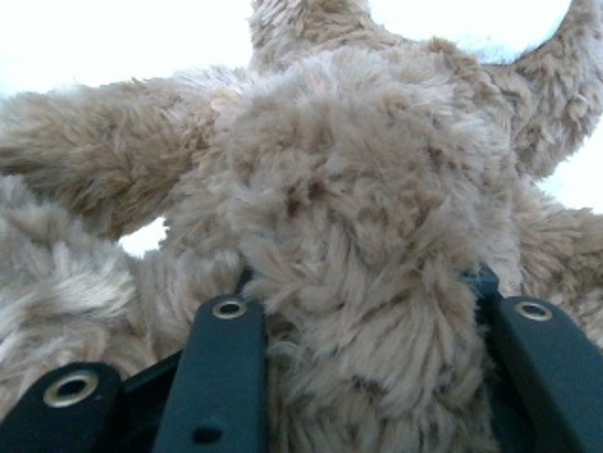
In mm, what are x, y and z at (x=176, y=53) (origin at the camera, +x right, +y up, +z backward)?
(-94, 130, -310)

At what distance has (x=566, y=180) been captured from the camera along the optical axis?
0.816 feet

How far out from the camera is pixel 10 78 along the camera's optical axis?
0.997ft

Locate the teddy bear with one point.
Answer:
(360,218)

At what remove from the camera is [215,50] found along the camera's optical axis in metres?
0.310

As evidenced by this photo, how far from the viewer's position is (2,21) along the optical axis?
332 millimetres

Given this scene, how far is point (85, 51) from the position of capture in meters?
0.314

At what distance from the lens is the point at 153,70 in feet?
0.991

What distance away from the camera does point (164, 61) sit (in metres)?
0.306

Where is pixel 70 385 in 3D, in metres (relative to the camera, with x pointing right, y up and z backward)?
(-0.036, -0.025, -0.065)

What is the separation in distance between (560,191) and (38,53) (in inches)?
14.99

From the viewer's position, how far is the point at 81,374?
6.6cm
